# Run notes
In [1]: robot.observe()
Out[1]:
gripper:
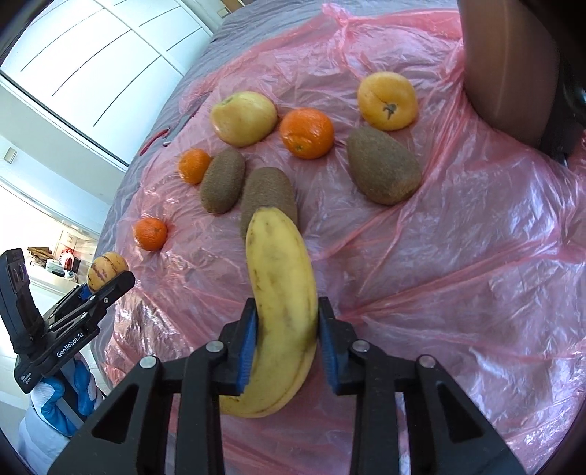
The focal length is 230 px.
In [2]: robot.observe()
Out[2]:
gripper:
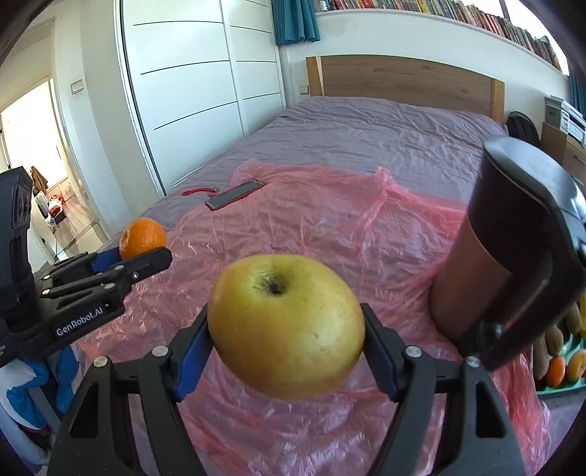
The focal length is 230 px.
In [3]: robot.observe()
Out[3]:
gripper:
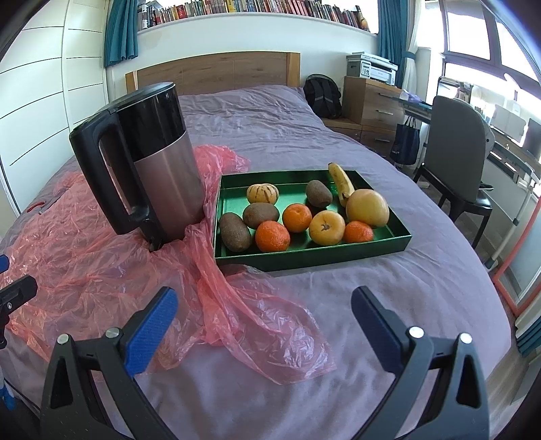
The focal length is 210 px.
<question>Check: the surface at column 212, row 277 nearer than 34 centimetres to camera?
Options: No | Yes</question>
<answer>Yes</answer>
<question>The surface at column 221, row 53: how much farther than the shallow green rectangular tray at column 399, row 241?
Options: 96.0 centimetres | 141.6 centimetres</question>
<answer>96.0 centimetres</answer>
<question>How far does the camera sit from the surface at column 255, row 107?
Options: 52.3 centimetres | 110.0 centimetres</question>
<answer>110.0 centimetres</answer>
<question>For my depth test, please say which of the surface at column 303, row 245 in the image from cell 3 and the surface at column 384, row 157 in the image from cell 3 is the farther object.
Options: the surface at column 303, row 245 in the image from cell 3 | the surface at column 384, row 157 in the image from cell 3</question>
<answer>the surface at column 384, row 157 in the image from cell 3</answer>
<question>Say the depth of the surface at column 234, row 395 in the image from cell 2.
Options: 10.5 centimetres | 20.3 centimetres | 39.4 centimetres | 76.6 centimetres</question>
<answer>20.3 centimetres</answer>
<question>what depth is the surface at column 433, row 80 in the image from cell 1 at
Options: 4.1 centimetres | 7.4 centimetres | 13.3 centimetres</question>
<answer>13.3 centimetres</answer>
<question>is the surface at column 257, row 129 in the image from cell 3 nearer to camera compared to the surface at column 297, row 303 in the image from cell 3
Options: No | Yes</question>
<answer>No</answer>
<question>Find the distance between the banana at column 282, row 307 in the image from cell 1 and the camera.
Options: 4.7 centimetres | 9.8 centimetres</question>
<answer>9.8 centimetres</answer>
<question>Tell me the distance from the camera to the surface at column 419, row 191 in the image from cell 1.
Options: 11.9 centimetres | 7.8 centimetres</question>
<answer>11.9 centimetres</answer>
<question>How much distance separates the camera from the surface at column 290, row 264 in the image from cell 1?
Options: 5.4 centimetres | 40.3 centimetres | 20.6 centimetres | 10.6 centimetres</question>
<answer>10.6 centimetres</answer>
